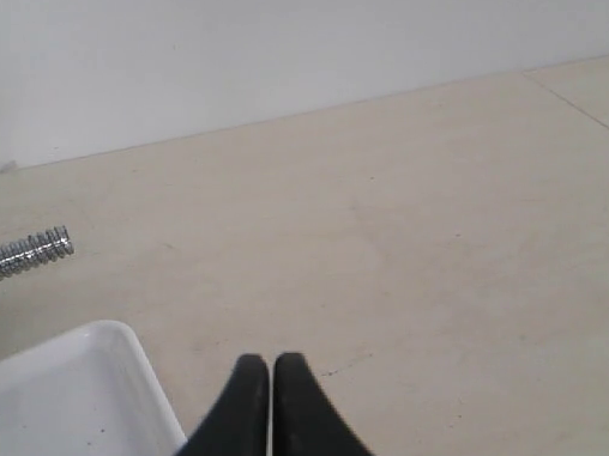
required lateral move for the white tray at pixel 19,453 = left
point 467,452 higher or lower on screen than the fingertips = lower
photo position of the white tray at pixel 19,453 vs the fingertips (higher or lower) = lower
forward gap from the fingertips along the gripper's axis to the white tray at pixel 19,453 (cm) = 17.7
